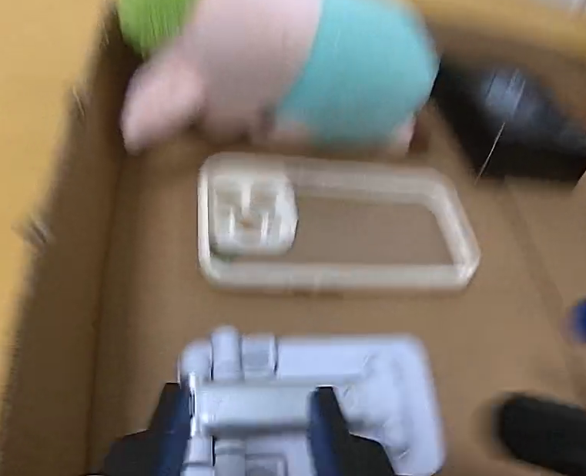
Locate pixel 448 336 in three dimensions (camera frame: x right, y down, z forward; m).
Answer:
(0.082, 0.050, 0.234)

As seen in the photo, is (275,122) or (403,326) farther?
(275,122)

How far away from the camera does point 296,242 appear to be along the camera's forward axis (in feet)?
0.83

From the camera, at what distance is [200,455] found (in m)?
0.16

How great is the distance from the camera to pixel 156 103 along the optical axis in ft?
0.75

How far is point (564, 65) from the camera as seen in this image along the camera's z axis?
1.211ft

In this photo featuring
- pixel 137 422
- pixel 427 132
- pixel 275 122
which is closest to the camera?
pixel 137 422

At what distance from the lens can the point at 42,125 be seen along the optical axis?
0.28 meters

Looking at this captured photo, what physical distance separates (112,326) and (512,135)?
275mm

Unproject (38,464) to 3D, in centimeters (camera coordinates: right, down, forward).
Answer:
(-7.6, 6.8, 11.6)

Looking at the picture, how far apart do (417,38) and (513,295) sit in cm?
16.3

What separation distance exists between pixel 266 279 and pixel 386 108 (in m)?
0.13

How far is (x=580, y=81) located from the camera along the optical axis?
37.9 cm

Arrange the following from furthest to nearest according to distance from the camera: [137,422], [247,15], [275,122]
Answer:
[275,122] > [247,15] > [137,422]

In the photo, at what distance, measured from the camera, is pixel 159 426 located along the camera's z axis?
0.10m

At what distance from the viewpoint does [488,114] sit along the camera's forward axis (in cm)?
29.6

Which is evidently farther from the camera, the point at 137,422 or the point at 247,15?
the point at 247,15

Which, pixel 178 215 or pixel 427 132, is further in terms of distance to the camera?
pixel 427 132

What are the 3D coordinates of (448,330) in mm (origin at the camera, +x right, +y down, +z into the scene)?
(82, 47, 236)

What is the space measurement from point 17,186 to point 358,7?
225mm

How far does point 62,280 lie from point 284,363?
0.298 ft

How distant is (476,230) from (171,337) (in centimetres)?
19.7

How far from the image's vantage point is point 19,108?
29.1 cm
